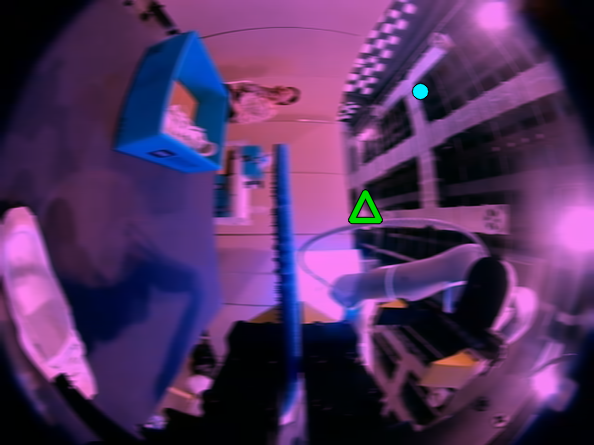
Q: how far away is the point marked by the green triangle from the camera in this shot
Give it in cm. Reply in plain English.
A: Its depth is about 701 cm.
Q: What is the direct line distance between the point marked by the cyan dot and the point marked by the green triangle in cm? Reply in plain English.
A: It's about 461 cm.
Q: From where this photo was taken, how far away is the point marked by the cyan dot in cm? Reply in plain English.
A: Around 349 cm.
